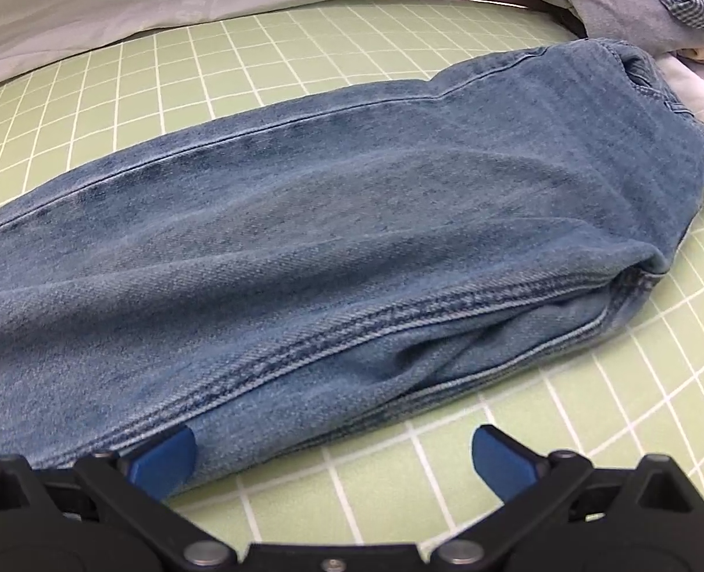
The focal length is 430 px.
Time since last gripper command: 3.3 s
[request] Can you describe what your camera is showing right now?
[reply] A folded item of blue denim lies across a light green surface with white grid lines, with my gripper's two blue-padded fingers at the bottom and other fabric in the background.
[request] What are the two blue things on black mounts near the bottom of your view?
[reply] My gripper's finger pads
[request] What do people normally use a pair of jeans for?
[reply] They are worn as clothing on the legs and lower body.
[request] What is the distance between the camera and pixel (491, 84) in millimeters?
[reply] 306
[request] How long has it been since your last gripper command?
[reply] 3.3 seconds
